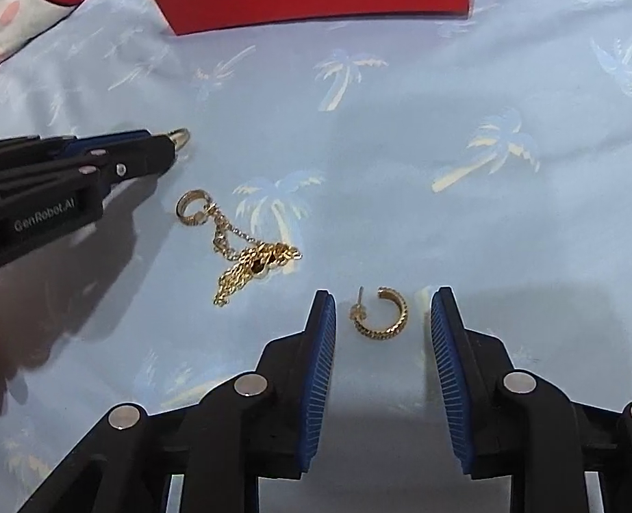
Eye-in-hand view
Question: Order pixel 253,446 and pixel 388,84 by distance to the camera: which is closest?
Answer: pixel 253,446

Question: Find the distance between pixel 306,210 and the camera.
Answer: 17.1cm

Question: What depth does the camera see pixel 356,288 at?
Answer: 14.6cm

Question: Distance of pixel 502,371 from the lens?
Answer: 8.4cm

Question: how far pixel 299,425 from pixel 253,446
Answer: 1.0cm

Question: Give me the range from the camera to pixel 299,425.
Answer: 7.8cm

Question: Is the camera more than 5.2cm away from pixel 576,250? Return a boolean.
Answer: true

